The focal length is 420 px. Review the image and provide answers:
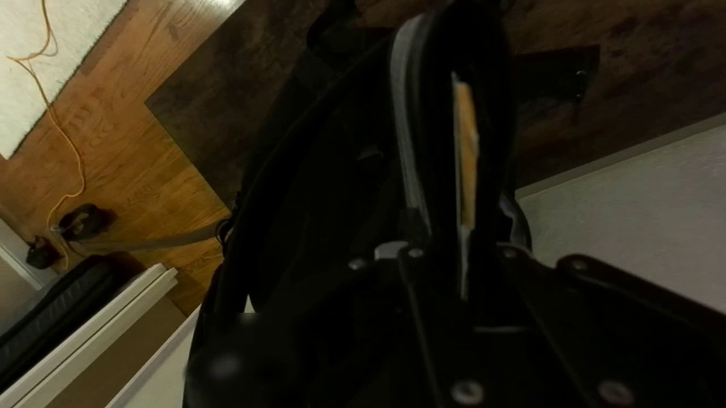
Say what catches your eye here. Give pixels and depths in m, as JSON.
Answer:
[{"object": "bag", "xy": [323, 182], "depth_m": 0.367}, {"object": "wallet", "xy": [468, 153], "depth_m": 0.135}]

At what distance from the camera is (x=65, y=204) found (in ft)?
8.061

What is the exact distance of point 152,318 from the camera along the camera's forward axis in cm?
253.8

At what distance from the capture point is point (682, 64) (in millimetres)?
375

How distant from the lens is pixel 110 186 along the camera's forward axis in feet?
7.335

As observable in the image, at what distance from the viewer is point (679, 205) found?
0.375m

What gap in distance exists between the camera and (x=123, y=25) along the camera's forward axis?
164.0cm

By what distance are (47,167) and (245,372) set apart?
2857 millimetres

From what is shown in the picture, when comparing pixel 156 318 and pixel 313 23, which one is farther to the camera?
pixel 156 318

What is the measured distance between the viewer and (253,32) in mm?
505

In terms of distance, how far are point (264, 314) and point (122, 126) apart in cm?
219.9

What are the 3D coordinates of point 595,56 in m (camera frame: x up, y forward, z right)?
(0.141, 0.395, 0.219)

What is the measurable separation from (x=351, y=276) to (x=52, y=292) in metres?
3.110

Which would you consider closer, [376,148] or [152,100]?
[376,148]

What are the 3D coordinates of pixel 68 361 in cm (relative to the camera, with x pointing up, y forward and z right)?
(-80.5, 214.2, -152.7)

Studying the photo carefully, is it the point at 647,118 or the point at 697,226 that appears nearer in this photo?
the point at 697,226

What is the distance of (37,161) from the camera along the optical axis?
2.323 metres

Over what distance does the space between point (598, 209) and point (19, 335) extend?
2.929 metres
